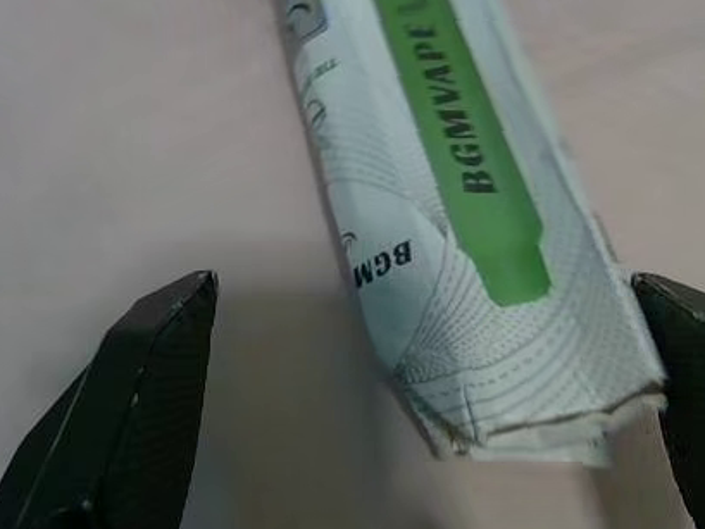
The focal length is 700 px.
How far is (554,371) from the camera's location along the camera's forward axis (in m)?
0.10

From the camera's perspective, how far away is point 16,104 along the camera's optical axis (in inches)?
5.64

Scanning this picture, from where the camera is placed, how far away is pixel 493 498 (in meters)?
0.11

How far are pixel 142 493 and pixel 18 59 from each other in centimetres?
10.9

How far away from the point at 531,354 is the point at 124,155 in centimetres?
8.6

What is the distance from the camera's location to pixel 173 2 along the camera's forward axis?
155mm

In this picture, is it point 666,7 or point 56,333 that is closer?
point 56,333

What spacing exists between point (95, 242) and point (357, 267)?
51mm

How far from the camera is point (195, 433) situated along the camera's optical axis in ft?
0.32

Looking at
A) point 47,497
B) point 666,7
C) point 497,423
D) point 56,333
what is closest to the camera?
point 47,497

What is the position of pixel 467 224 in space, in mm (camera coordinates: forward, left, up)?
(112, -19, 6)

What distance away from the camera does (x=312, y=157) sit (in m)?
0.14

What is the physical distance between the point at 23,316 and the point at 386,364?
68 mm

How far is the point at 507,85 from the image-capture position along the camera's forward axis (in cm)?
12.7

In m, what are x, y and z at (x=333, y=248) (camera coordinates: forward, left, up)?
(0.129, 0.003, 0.003)

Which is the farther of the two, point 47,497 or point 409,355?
point 409,355

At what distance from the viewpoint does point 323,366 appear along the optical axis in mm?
121

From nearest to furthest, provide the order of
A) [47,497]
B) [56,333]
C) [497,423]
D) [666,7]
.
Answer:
[47,497], [497,423], [56,333], [666,7]

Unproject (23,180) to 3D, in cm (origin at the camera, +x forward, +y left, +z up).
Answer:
(13.7, 6.4, 1.7)

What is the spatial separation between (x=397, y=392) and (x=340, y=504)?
0.064ft

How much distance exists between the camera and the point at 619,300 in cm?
10.4
